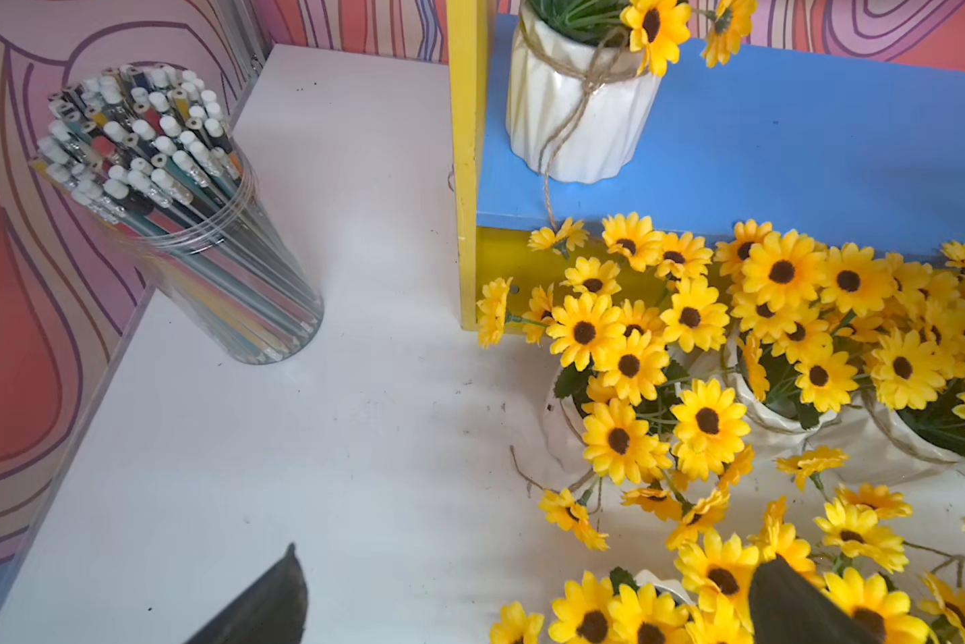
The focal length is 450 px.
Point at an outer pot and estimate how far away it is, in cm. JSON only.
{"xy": [591, 158], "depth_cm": 27.2}
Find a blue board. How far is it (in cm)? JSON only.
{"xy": [897, 158], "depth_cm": 33.0}
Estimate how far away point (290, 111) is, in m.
0.495
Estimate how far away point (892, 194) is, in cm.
31.3
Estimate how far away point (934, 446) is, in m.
0.302
